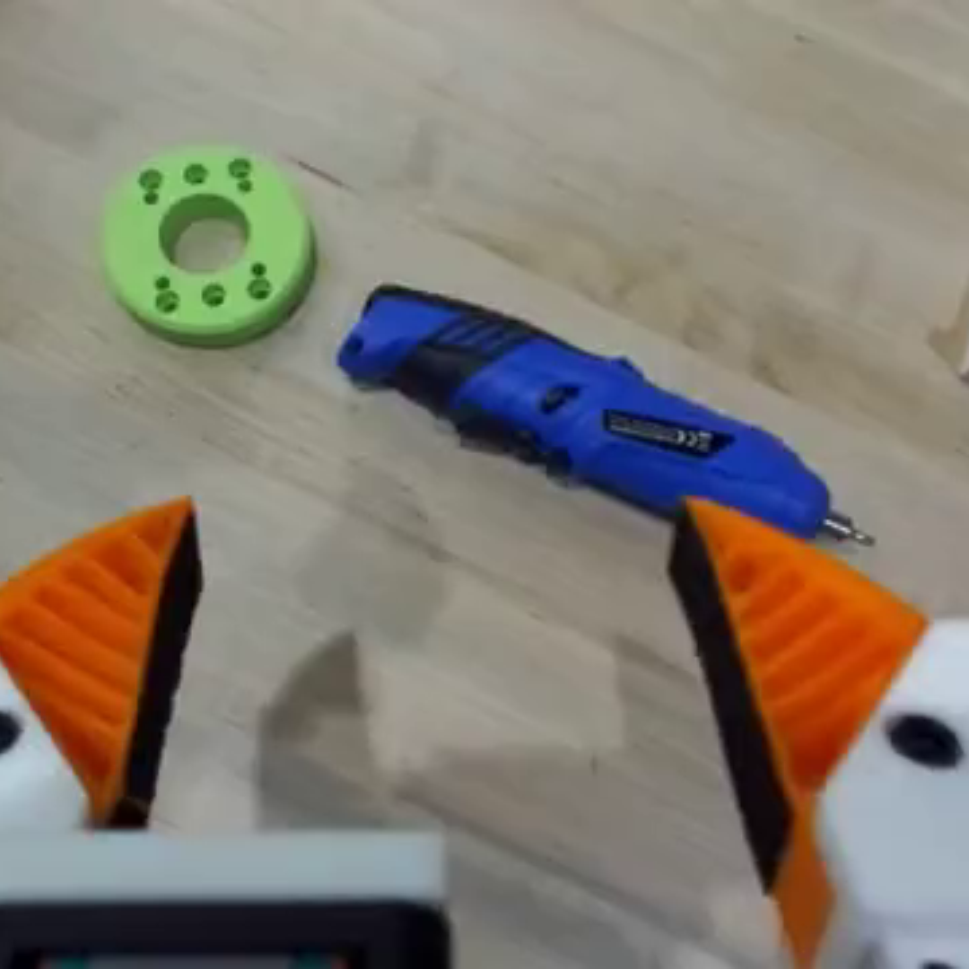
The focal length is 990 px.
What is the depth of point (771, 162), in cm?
46.7
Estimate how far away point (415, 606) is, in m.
0.403
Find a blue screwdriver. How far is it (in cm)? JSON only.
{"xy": [545, 402], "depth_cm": 38.9}
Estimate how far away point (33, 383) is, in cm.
41.9
